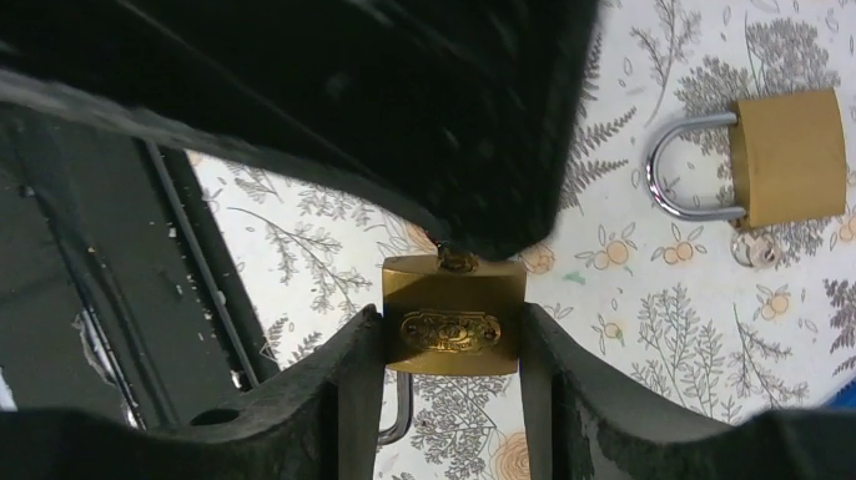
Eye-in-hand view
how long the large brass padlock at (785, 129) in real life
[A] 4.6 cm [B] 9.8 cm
B

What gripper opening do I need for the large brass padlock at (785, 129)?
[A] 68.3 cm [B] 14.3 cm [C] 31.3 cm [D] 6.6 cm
D

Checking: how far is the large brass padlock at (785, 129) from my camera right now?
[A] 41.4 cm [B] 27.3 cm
B

